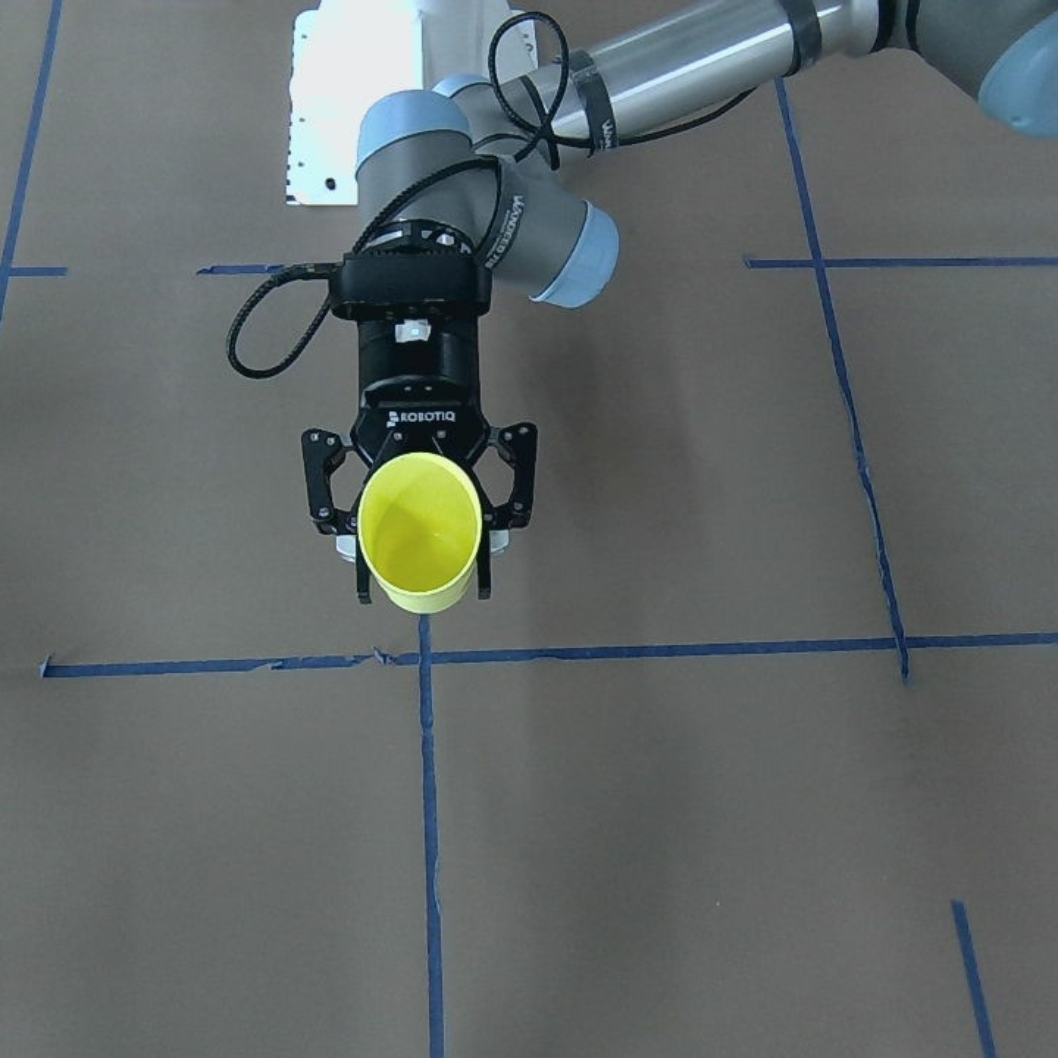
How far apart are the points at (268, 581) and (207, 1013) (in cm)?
33.1
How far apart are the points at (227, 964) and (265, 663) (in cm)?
22.5
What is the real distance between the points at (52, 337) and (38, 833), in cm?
45.4
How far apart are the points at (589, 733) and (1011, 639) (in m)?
0.372
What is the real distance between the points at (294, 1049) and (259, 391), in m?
0.545
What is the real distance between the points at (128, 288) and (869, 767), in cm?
79.2
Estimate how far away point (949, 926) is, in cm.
76.1
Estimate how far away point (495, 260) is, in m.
0.686
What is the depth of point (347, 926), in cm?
74.9
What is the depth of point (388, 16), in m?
0.916
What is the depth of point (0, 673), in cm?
81.4
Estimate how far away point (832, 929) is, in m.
0.761
